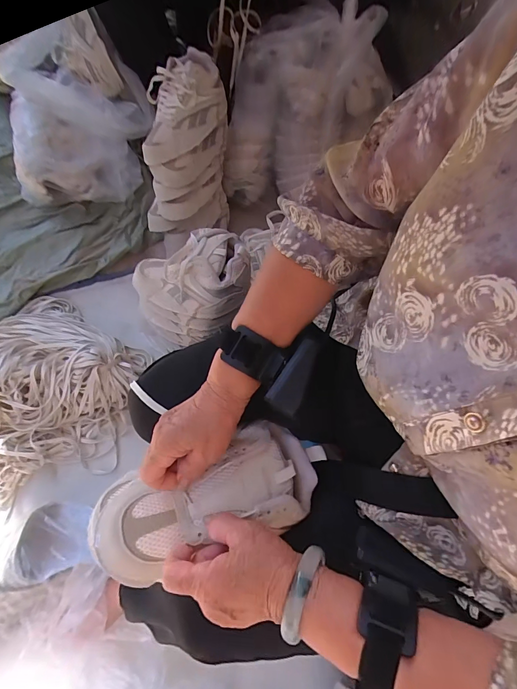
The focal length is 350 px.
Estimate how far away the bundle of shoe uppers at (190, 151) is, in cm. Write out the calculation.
Opposite edges: (188, 48), (188, 230)
Actual size ≈ 40.3 cm
Size in the image = 230 - 48 = 182 px
Distance = focal length * actual size / size in the image = 350 * 40.3 / 182 = 77.5 cm
